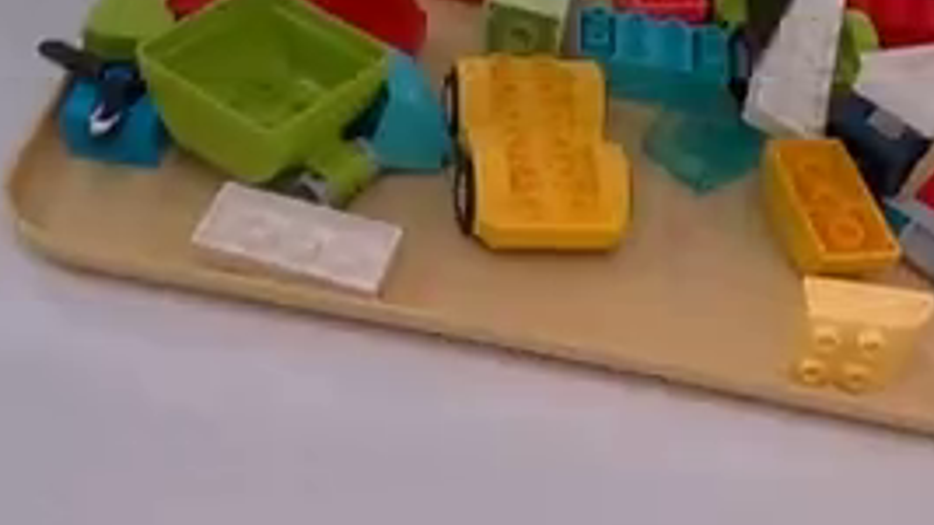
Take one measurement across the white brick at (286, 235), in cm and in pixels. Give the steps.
Physical span ≈ 6.5 cm
Endpoints: (204, 214), (390, 263)
Span in the image = √((390 - 204)² + (263 - 214)²) = 192 px
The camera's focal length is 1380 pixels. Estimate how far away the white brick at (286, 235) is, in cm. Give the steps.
Depth = focal length × physical span / span in the image = 1380 × 6.5 / 192 = 46.7 cm
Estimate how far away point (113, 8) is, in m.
0.498
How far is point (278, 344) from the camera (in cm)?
45.5
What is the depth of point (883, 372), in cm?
48.1
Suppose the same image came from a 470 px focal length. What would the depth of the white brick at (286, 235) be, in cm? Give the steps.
Depth = focal length × physical span / span in the image = 470 × 6.5 / 192 = 15.9 cm
